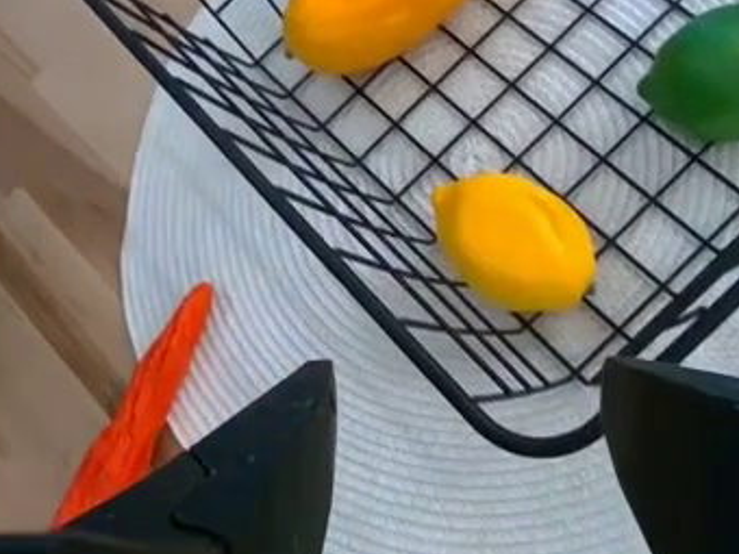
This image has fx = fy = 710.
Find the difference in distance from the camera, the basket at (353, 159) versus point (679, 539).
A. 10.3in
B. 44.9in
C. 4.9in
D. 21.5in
A
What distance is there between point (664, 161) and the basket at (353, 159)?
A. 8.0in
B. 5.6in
B
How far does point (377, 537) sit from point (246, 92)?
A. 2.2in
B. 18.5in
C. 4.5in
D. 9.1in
D
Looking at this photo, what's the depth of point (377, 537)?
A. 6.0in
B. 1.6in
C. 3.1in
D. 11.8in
D
